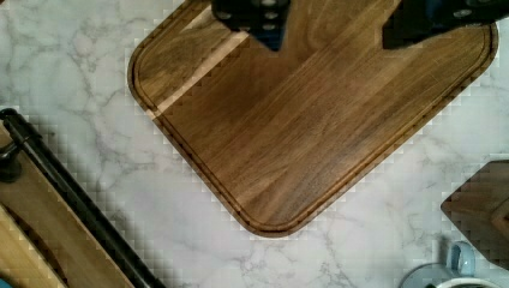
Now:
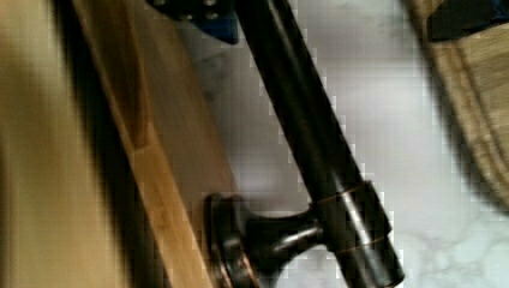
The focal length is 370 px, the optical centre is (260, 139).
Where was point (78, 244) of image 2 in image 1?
out of view
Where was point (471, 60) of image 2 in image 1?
[222, 179]
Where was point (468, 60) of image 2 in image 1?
[221, 179]
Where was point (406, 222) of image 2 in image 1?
[227, 255]
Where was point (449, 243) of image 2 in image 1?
[247, 257]
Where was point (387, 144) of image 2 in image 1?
[206, 224]
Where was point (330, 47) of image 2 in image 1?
[167, 189]
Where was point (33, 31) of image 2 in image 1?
[43, 268]
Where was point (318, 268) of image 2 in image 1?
out of view
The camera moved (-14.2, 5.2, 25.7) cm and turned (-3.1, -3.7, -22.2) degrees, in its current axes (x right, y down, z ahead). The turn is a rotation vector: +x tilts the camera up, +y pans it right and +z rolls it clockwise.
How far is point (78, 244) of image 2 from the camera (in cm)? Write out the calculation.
Same point in image 1: out of view, so can't triangulate
Depth by eye ~ 9.8 cm
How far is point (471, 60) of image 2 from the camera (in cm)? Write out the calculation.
Same point in image 1: (222, 179)
Lens distortion: small
With the camera's turn undone = (222, 179) rotated by (3.1, 3.7, 22.2) degrees = (237, 147)
Parallax in x = 237 - 471 = -234 px
Pixels from centre = 237 - 260 = -23 px
Depth = (focal length * move right - pixels from centre * move ahead) / parallax = (370 * (-14.2) - (-23) * 25.7) / (-234) = (-5254 - (-591.1)) / (-234) = -4662.9 / (-234) = 19.9 cm
